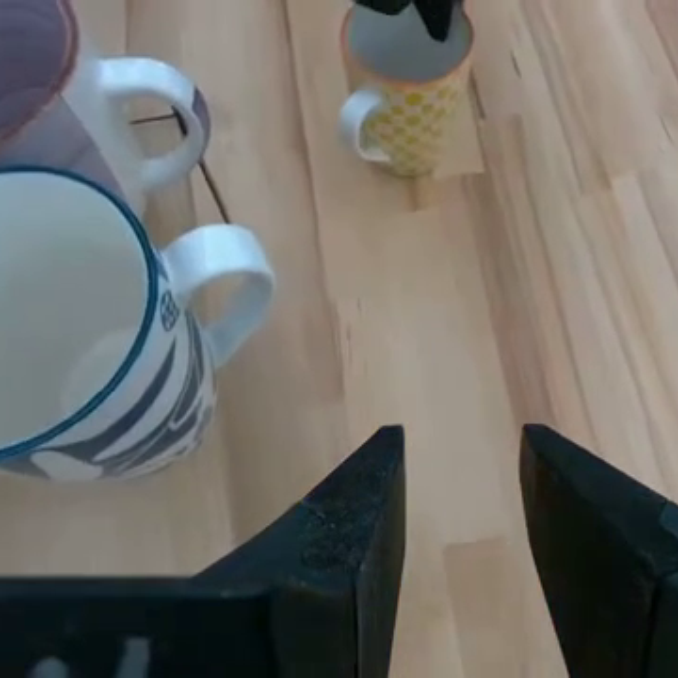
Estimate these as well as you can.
Suppose a light puff of air blows the yellow mug near (409, 68) slightly toward the camera's left. Do the yellow mug near (409, 68) and the handle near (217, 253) end up closer together or further apart? Closer together.
As a diptych made by cutting this image in two, which panel omits the blue-flowered mug near (21, 356), right or left? Right.
If the image were cropped to keep only x < width / 2, would the handle be cut out? No.
In image pixel coordinates, with x growing rightward, does the yellow mug near (409, 68) have a larger x value than the blue-flowered mug near (21, 356)? Yes.
With two side-by-side cameras at this spot, which would have the smaller pixel offset between views: the yellow mug near (409, 68) or the handle? The yellow mug.
